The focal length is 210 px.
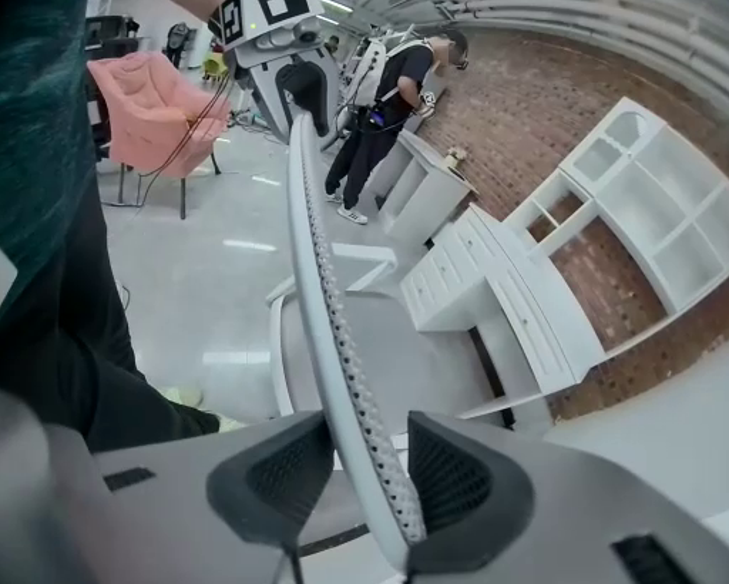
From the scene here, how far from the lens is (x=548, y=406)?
1.03 meters

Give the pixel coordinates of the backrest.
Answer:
(323,305)

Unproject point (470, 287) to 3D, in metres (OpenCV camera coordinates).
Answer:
(0.549, -0.031, 1.039)

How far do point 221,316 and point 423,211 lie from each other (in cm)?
167.4

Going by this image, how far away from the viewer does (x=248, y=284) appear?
40.88 inches

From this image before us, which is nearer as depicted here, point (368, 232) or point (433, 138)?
point (368, 232)

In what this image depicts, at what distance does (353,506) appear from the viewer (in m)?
0.67

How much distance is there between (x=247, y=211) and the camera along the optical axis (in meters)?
1.33

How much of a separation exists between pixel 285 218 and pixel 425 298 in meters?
1.10

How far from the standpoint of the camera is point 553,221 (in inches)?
37.10

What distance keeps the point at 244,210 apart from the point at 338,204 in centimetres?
83.7

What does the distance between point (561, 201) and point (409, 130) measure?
2206 millimetres

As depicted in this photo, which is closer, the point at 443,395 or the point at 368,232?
the point at 443,395

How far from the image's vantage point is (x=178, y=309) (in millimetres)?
804

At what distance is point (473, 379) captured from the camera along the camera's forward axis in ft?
4.55

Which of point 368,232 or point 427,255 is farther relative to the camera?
point 368,232

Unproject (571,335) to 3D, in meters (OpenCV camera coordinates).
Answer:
(0.959, 0.187, 0.735)

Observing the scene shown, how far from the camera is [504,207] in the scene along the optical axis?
1493mm
